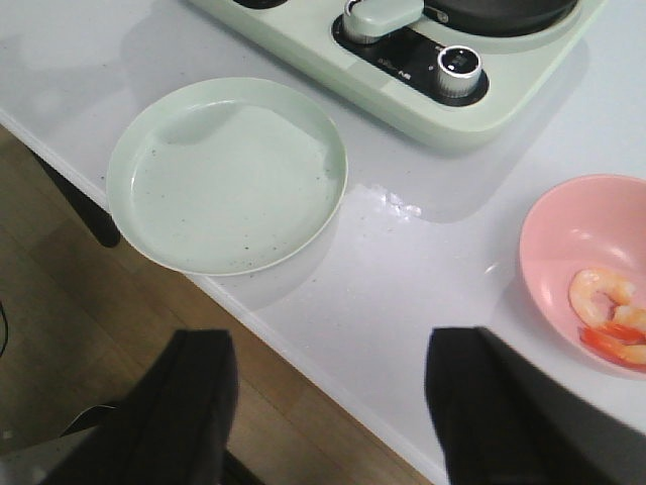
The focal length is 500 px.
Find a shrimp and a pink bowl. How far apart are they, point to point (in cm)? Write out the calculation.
Shrimp: pixel (590, 282), depth: about 35.0 cm
Pink bowl: pixel (583, 224), depth: about 35.1 cm
Difference in the image plane: about 4.0 cm
Depth difference = 35.1 - 35.0 = 0.1 cm
Straight-line distance = sqrt(difference in the image plane^2 + depth difference^2) = sqrt(4.0^2 + 0.1^2) = 4.0 cm
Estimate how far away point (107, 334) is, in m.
1.154
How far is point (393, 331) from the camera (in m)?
0.346
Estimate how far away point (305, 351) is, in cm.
34.0
